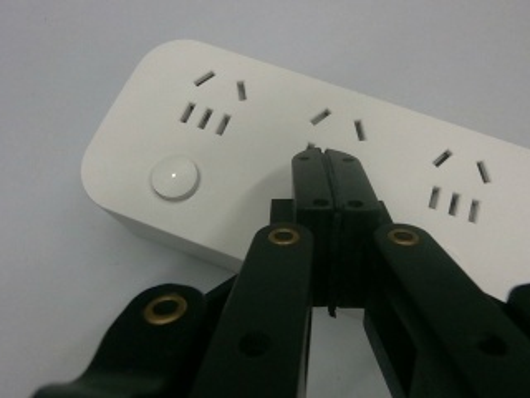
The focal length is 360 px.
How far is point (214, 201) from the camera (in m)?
0.11
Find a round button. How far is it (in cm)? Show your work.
Location: (174, 178)
Edge pixels: (151, 179), (197, 179)
Size in pixels = 197 − 151 = 46 px
True size ≈ 1.4 cm
Distance from the camera = focal length × true size ÷ size in pixels = 360 × 1.4 ÷ 46 = 11.0 cm
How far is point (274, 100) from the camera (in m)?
0.12
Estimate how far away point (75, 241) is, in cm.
13.5
